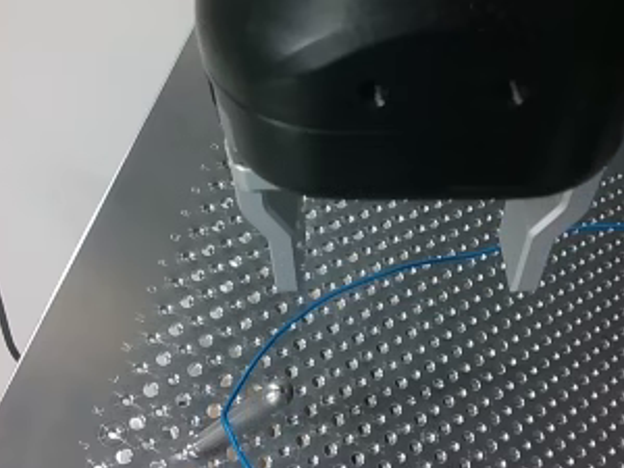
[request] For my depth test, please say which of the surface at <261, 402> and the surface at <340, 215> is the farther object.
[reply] The surface at <340, 215>
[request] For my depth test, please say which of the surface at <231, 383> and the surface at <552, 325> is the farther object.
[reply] The surface at <552, 325>
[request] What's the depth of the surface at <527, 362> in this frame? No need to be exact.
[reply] 19 inches
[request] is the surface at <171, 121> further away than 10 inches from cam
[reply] Yes
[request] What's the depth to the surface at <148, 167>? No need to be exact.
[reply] 18 inches
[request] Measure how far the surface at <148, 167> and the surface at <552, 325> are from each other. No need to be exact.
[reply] 14 inches
